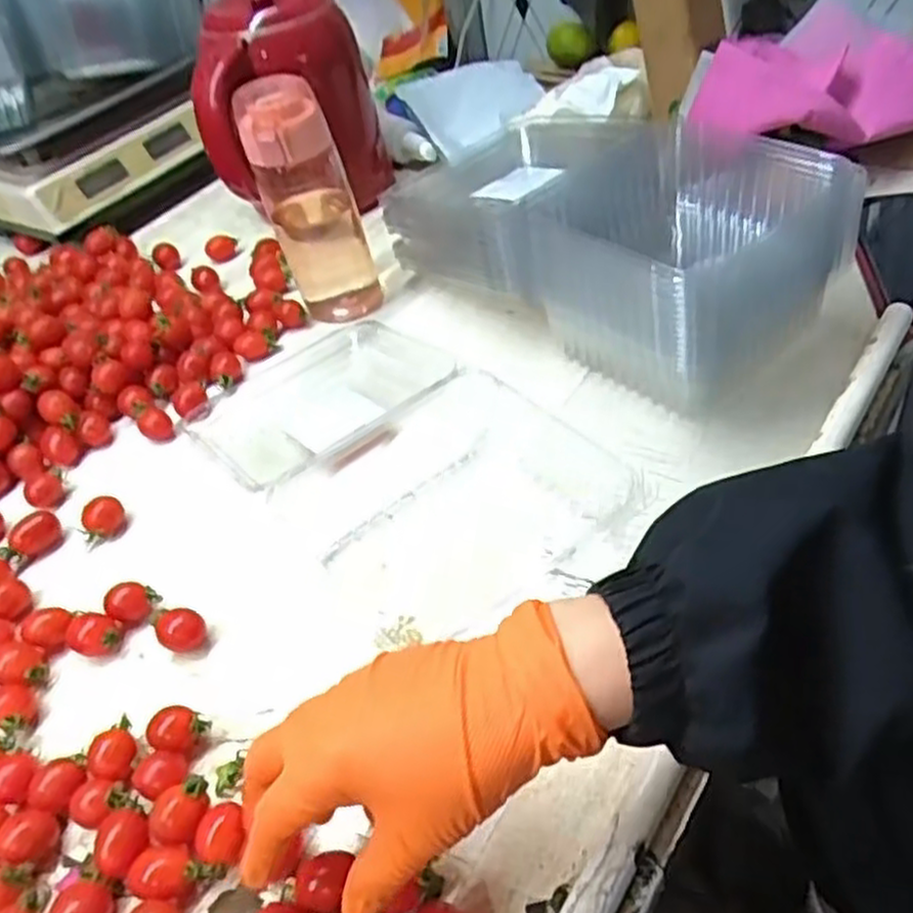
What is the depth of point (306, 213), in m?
0.62
